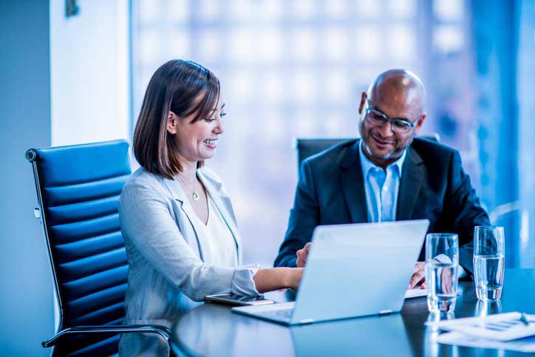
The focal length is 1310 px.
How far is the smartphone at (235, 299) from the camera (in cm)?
271.9
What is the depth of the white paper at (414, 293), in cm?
275.5
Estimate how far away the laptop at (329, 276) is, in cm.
249.2
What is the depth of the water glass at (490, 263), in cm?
268.9
